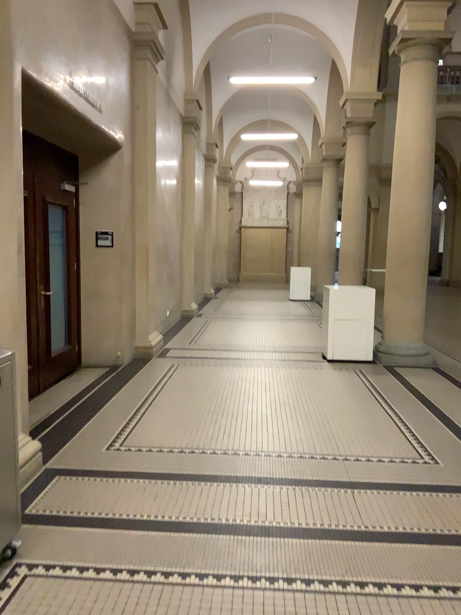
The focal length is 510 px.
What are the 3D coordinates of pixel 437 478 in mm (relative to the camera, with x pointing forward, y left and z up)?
(3482, -1400, -1173)

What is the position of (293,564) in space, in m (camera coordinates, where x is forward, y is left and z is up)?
(2.41, -0.29, -1.22)

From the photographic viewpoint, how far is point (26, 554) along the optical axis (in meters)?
2.45

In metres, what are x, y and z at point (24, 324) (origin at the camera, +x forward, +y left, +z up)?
(3.39, 1.38, -0.12)

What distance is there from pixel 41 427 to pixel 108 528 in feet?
5.89

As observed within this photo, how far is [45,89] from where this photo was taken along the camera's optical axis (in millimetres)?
4031

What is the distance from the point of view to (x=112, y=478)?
329 cm

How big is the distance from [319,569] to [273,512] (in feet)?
1.90

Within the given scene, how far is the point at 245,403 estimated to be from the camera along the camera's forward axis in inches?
194

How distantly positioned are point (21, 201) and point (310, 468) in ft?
8.48

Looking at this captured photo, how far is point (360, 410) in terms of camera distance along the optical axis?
15.6 feet

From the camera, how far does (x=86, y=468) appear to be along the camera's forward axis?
11.2 ft

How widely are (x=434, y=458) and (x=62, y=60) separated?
14.2 ft

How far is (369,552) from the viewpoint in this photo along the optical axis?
8.02 ft

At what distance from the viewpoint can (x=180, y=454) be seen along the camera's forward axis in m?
3.71

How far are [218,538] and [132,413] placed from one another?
2.18 meters

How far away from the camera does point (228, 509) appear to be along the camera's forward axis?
294 cm
